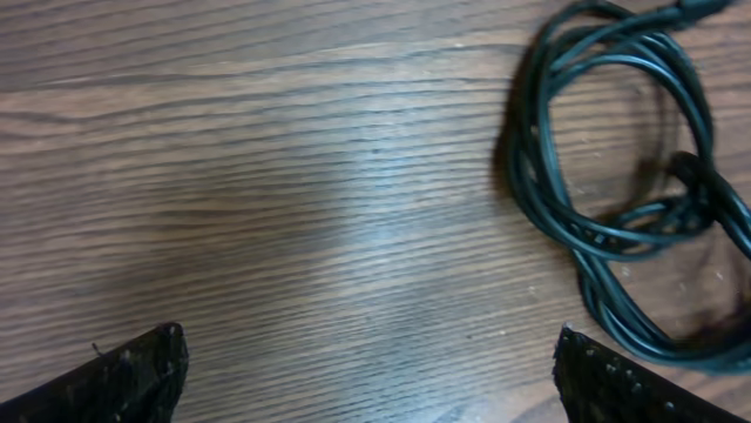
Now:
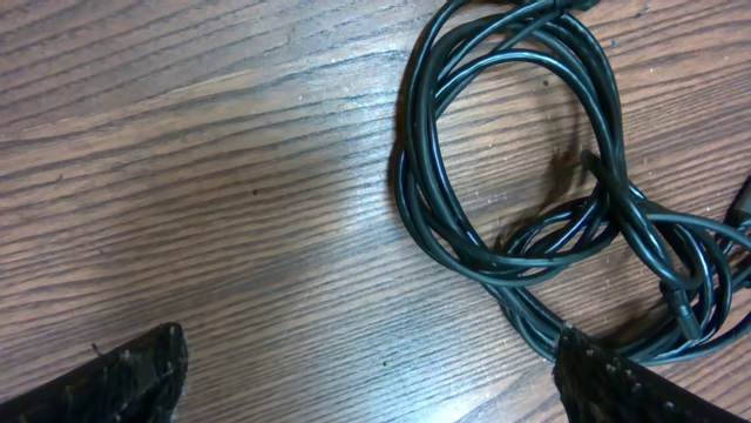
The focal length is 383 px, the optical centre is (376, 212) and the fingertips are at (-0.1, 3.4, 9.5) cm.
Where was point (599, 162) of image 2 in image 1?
[696, 159]
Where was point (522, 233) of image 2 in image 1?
[615, 221]
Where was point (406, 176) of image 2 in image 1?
[520, 156]
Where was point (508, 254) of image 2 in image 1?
[617, 227]
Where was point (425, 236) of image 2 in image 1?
[538, 209]
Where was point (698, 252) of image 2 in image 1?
out of view
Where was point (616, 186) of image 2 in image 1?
[716, 178]
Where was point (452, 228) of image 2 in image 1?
[562, 204]
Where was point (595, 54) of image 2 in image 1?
[689, 70]
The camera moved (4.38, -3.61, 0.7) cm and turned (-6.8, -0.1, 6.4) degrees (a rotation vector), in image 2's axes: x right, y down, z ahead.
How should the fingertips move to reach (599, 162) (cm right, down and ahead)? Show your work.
Match in image 1: (696, 159)
Lens distortion: small
Corrected for the turn = (696, 159) rotated by (6.8, 0.1, -6.4) degrees = (696, 75)
Shift in x = 696 - 599 = 97 px
Pixels from centre = 696 - 376 = 320 px
Depth = (focal length * move right - pixels from centre * move ahead) / shift = (383 * 4.38 - 320 * 0.7) / 97 = (1677.54 - 224) / 97 = 1453.54 / 97 = 15.0 cm
Right of the camera = (x - centre x) * depth / focal length = (599 - 376) * 15.0 / 383 = 8.7 cm
Down from the camera = (y - centre y) * depth / focal length = (162 - 212) * 15.0 / 383 = -2.0 cm
Offset = (right, down, depth) - fingertips = (8.7, -2.0, 15.0) - (-0.1, 3.4, 9.5) = (8.8, -5.4, 5.5) cm
If I closed now, would that point be between the fingertips? no
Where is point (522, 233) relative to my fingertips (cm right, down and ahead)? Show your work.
Match in image 1: (615, 221)
Lens distortion: small
Corrected for the turn = (615, 221) rotated by (6.8, 0.1, -6.4) degrees = (615, 148)
Shift in x = 615 - 522 = 93 px
Pixels from centre = 615 - 376 = 239 px
Depth = (focal length * move right - pixels from centre * move ahead) / shift = (383 * 4.38 - 239 * 0.7) / 93 = (1677.54 - 167.3) / 93 = 1510.24 / 93 = 16.2 cm
Right of the camera = (x - centre x) * depth / focal length = (522 - 376) * 16.2 / 383 = 6.2 cm
Down from the camera = (y - centre y) * depth / focal length = (233 - 212) * 16.2 / 383 = 0.9 cm
Offset = (right, down, depth) - fingertips = (6.2, 0.9, 16.2) - (-0.1, 3.4, 9.5) = (6.3, -2.5, 6.7) cm
If I closed now, would that point be between the fingertips? no
